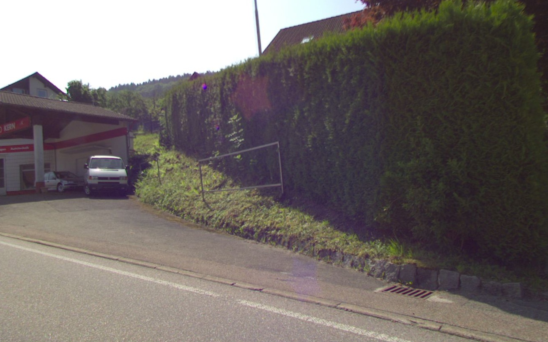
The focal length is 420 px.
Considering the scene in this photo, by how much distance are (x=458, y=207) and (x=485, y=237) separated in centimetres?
51

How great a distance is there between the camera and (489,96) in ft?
19.0

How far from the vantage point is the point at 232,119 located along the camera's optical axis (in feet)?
37.2

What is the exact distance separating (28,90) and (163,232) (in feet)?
174

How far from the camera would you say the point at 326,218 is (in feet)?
26.2

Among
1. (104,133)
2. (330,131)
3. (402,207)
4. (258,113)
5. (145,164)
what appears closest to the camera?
(402,207)

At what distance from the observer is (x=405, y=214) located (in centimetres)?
642

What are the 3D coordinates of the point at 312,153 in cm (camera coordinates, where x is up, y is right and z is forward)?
(34, 73, 842)

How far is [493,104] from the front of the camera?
18.9 feet

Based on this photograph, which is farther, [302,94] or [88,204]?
[88,204]

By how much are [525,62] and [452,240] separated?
2345mm

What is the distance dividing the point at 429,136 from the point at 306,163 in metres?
2.95

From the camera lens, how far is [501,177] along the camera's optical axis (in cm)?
574

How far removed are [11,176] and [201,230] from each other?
2461cm

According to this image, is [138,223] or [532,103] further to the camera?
[138,223]

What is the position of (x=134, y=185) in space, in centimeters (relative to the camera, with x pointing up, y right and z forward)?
(-75, -754, 2217)

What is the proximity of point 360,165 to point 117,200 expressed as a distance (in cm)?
1445

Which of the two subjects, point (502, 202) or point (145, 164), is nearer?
point (502, 202)

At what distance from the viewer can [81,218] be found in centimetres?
1254

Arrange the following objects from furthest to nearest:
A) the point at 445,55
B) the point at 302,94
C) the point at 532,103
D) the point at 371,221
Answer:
the point at 302,94 > the point at 371,221 > the point at 445,55 > the point at 532,103

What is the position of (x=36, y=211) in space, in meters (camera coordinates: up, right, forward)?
(-1.40, -8.46, 14.20)

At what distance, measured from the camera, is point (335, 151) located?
7.63m

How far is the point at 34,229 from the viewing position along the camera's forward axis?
10551mm
